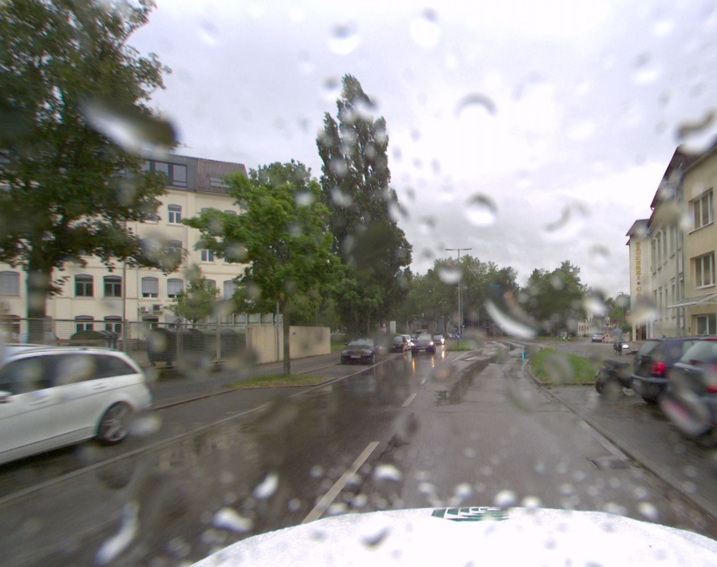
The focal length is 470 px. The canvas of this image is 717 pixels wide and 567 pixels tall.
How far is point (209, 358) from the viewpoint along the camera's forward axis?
20172 mm

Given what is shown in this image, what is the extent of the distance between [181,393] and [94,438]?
19.7ft

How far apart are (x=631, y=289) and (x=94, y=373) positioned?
53.6m

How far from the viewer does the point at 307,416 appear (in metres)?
9.28

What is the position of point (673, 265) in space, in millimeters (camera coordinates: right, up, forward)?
(17784, 1169, 23541)

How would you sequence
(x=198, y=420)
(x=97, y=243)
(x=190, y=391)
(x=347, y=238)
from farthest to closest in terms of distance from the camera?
(x=347, y=238) → (x=97, y=243) → (x=190, y=391) → (x=198, y=420)

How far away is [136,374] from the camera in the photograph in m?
8.16

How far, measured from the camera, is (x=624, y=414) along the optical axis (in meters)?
7.39

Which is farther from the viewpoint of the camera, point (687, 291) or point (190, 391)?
point (687, 291)

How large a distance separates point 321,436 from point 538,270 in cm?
6981

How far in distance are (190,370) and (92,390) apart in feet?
38.3

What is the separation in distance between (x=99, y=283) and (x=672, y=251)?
48.5m

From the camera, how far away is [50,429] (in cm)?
662

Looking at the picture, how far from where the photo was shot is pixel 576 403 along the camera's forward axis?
28.4 feet

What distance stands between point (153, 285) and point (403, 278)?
2673 centimetres

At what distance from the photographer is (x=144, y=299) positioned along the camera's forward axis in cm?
5105

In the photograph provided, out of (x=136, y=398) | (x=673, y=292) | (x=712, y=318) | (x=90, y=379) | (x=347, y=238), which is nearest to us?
(x=90, y=379)

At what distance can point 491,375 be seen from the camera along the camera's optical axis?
50.6 feet

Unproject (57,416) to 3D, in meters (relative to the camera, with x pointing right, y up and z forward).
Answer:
(-3.61, -1.67, 6.70)

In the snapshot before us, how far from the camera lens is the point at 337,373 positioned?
19947 mm

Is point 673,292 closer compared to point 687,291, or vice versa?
point 687,291

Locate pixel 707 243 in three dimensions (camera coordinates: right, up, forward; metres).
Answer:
(14.94, 1.81, 17.61)
